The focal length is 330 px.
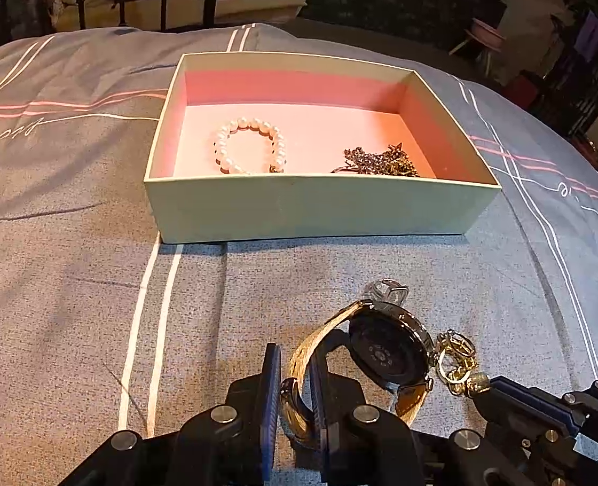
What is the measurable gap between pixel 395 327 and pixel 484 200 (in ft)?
0.384

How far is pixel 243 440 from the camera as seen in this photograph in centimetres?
6.9

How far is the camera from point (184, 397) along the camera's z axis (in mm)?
124

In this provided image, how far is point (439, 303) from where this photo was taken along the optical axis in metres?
0.176

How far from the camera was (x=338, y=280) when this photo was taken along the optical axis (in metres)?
0.174

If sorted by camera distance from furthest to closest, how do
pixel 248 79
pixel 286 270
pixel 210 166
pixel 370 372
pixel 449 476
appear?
1. pixel 248 79
2. pixel 210 166
3. pixel 286 270
4. pixel 370 372
5. pixel 449 476

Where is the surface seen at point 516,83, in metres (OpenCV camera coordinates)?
(1.402, -1.067, 1.599)

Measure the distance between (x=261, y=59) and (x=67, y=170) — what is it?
0.556ft

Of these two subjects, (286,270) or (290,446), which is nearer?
(290,446)

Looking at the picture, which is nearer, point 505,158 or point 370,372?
point 370,372

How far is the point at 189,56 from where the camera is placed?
217 mm

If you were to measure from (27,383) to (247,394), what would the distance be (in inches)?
4.54

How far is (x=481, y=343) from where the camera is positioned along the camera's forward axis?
6.45 inches

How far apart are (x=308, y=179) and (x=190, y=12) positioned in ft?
4.312

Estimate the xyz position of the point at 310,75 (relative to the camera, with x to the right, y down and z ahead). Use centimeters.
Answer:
(1.0, -14.2, 25.1)

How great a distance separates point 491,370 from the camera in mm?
154

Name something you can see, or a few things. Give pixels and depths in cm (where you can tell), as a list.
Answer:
- grey bedspread [30, 282]: 13.5 cm
- pearl bracelet [250, 146]
- dark tangled chain [379, 161]
- wristwatch [385, 349]: 12.8 cm
- open box [323, 208]: 16.8 cm

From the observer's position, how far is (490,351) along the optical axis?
0.531 feet
